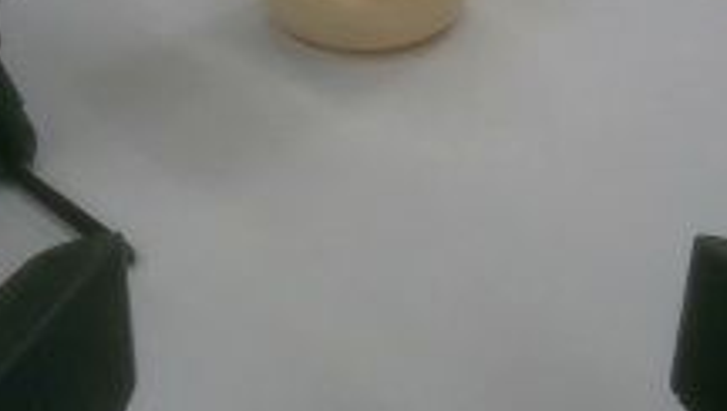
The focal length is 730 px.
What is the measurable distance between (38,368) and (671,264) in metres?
0.222

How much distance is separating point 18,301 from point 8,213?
0.206 meters

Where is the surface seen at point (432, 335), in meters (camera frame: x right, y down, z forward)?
(0.021, 0.040, 0.224)

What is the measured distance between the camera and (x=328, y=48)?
348 mm

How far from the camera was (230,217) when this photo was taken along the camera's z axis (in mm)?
261

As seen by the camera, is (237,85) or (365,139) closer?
(365,139)

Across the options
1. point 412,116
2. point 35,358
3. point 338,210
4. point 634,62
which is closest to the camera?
point 35,358

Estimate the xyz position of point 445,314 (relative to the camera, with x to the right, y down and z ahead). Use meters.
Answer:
(0.025, 0.034, 0.229)

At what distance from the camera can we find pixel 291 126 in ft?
0.993

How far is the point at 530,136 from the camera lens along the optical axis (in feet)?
0.983

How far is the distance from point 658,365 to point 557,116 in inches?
4.98

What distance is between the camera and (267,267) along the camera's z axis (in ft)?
0.799

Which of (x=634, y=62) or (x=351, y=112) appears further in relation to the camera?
(x=634, y=62)

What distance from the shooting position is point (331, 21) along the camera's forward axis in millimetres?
331

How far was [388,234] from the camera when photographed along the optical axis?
10.09 inches

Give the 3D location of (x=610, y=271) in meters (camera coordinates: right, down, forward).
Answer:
(0.081, 0.022, 0.244)

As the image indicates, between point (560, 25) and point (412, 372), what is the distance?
224 mm

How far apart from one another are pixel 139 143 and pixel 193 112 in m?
0.028

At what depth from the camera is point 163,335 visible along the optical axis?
0.222 metres

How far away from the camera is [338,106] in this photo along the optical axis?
1.030 feet

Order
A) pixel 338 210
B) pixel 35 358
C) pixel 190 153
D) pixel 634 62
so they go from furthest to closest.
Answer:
pixel 634 62, pixel 190 153, pixel 338 210, pixel 35 358

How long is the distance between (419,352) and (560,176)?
10.0 cm

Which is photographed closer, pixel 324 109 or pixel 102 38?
pixel 324 109
